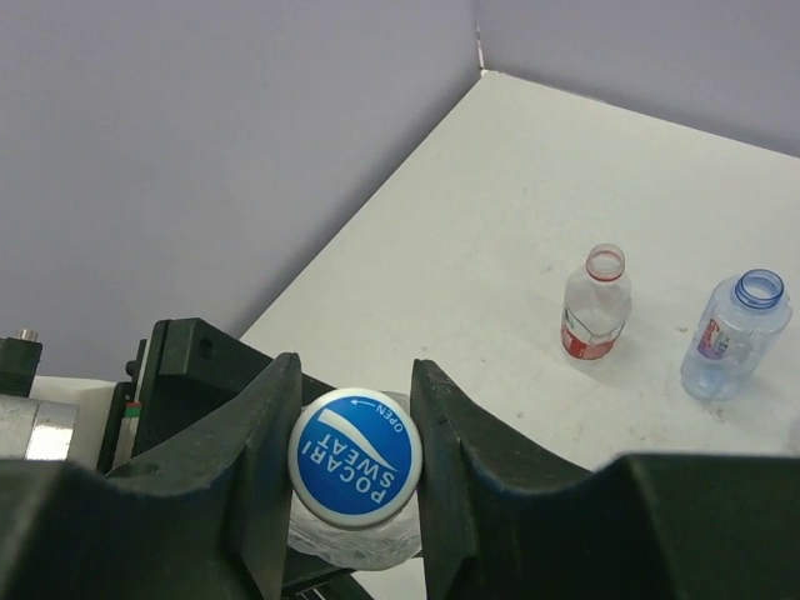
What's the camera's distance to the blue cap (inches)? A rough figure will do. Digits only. 4
